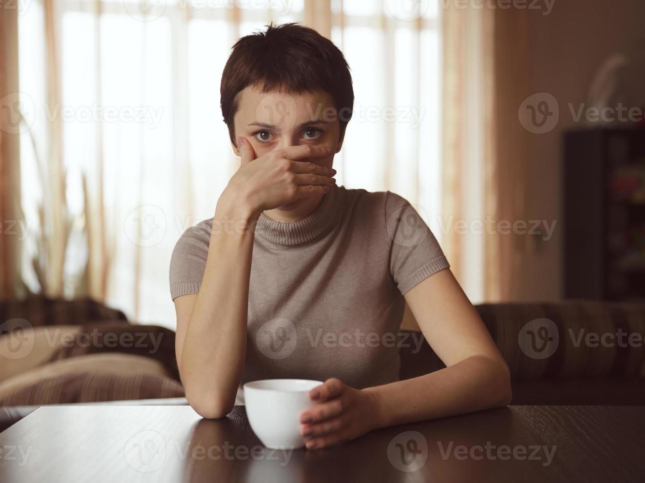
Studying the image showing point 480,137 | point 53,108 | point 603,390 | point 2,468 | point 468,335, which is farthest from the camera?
point 480,137

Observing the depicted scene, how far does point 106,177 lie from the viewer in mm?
3789

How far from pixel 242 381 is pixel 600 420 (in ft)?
2.07

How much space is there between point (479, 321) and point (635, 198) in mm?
3604

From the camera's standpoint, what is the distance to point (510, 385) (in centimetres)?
105

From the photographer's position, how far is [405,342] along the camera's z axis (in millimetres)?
1489

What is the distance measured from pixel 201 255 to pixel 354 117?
2961 millimetres

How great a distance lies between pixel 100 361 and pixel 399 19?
3.00 meters

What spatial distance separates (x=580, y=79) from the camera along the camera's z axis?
4.64m

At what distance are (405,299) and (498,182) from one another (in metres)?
3.28

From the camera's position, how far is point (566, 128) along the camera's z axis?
4.66m

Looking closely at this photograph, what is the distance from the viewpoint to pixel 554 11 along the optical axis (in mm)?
4610

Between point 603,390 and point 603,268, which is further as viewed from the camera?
point 603,268

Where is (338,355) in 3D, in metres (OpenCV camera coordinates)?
(0.03, 0.22, 1.24)

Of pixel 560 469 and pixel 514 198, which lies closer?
pixel 560 469

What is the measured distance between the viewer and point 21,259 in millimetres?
3703

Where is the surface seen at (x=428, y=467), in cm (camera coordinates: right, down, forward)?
(11, 25, 70)

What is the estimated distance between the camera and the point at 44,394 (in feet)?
5.46

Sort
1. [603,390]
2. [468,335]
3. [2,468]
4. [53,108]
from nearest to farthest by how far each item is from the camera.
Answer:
1. [2,468]
2. [468,335]
3. [603,390]
4. [53,108]

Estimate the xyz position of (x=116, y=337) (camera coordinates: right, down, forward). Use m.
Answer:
(-0.81, 0.38, 2.52)

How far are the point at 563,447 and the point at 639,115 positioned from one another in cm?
432

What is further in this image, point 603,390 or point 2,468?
point 603,390

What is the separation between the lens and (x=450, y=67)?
429cm
